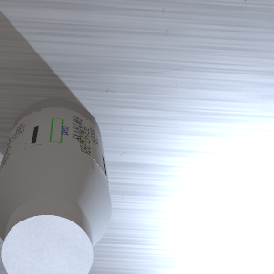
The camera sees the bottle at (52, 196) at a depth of 19 cm.
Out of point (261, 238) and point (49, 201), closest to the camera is point (49, 201).
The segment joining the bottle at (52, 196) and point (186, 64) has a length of 11 cm.
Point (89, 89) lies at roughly 27 cm from the camera.
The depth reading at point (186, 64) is 27 cm.
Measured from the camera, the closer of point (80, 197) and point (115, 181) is point (80, 197).
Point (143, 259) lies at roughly 31 cm from the camera.
